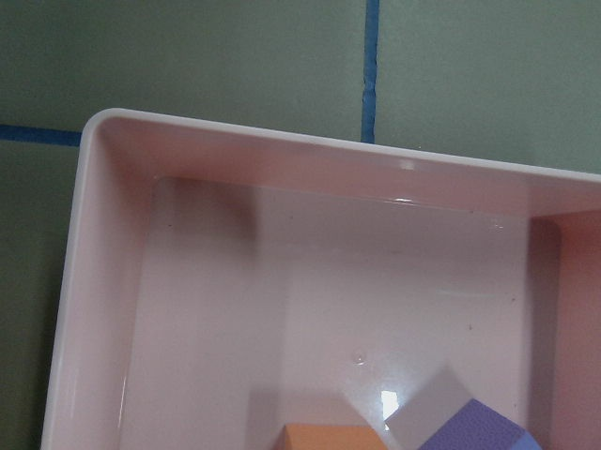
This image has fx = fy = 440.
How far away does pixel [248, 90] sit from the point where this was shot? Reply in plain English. The depth at pixel [248, 90] is 31.1 cm.
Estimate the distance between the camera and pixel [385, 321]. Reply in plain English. The distance between the camera and pixel [385, 321] comes out to 31.1 cm.
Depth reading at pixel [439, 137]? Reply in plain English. From where the picture was taken, pixel [439, 137] is about 32.8 cm away.
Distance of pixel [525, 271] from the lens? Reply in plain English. The camera is separated from pixel [525, 271] by 32.9 cm.
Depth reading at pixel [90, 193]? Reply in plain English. Pixel [90, 193] sits 20.0 cm from the camera.
